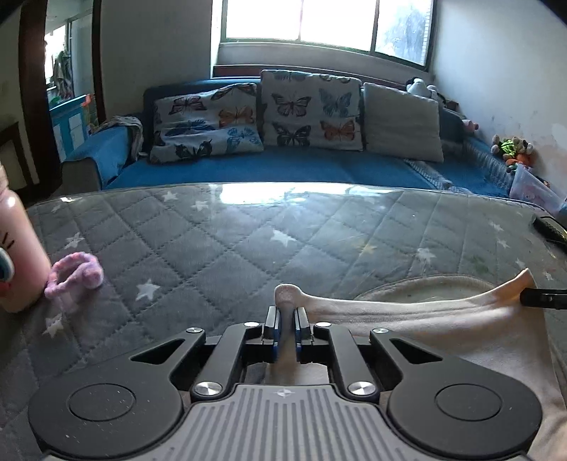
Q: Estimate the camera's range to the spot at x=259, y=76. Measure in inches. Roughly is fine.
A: approximately 53 in
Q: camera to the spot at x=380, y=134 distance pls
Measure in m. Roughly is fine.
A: approximately 1.45 m
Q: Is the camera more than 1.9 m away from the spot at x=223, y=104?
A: no
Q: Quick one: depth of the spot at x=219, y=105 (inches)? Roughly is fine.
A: approximately 49 in
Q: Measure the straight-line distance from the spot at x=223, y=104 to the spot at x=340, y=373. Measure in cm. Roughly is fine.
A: approximately 149 cm
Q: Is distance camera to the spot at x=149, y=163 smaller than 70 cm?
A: no
